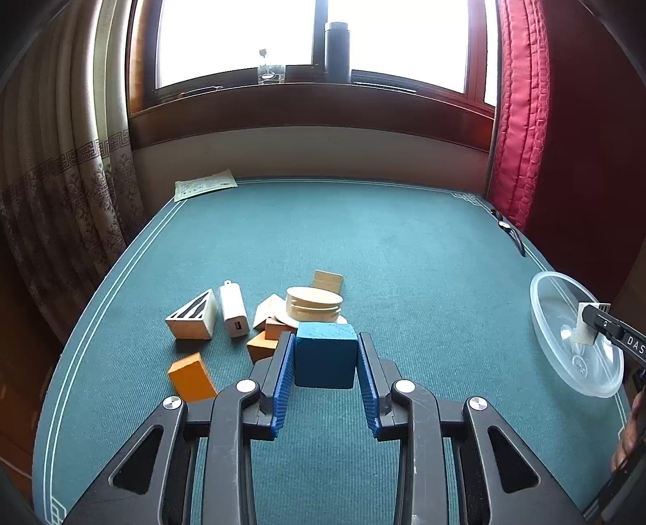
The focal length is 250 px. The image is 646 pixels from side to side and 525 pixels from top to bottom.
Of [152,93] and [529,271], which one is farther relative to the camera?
[152,93]

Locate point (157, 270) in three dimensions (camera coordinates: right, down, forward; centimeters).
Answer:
(-22.7, -0.3, 28.5)

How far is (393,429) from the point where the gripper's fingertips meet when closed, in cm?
7.3

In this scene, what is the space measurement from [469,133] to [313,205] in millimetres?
515

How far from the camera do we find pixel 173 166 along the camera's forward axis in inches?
21.61

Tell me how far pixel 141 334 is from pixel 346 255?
27.1 centimetres

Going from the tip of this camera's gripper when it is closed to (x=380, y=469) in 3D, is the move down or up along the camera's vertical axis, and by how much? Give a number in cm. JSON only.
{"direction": "down", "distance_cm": 10.8}

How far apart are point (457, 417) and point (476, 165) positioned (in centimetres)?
75.4

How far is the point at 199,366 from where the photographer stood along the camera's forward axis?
0.545ft

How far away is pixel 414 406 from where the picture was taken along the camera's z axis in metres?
0.064

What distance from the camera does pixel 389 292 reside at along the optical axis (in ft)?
0.908

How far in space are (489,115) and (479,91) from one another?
9.8 centimetres

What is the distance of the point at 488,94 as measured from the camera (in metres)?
0.552

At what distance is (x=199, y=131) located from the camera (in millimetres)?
505

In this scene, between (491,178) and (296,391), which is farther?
(491,178)

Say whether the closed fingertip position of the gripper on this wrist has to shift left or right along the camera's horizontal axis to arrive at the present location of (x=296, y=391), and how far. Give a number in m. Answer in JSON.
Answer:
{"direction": "left", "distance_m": 0.021}

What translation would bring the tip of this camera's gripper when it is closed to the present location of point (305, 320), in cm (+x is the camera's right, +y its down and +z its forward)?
(-1.4, 0.4, 6.7)

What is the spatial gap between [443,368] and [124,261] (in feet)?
1.461

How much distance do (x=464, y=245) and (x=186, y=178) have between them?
0.683m

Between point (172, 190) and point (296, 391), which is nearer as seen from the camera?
point (296, 391)

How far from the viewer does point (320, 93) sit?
0.479 metres

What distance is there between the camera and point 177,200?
448mm

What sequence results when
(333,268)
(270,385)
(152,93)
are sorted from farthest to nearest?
(152,93)
(333,268)
(270,385)

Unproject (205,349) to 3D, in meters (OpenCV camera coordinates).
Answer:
(-0.110, 0.072, 0.207)

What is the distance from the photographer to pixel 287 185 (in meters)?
0.507

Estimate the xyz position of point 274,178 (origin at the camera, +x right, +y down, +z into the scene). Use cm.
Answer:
(-11.3, -22.1, 54.2)

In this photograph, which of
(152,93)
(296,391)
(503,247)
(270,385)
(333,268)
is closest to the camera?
(270,385)
